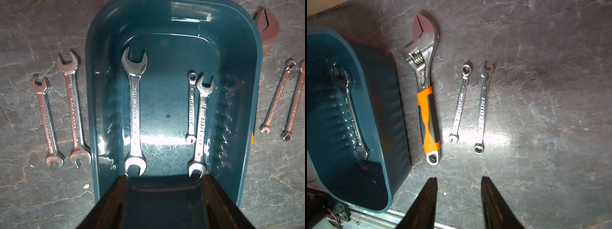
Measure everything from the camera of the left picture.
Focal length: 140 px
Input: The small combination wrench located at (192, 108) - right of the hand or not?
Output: yes
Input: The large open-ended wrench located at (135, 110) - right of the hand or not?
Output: no
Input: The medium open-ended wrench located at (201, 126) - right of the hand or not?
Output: yes
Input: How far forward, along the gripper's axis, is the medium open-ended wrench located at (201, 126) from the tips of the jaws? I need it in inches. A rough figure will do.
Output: approx. 4 in
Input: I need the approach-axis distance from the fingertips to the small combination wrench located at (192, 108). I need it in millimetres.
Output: approx. 116 mm
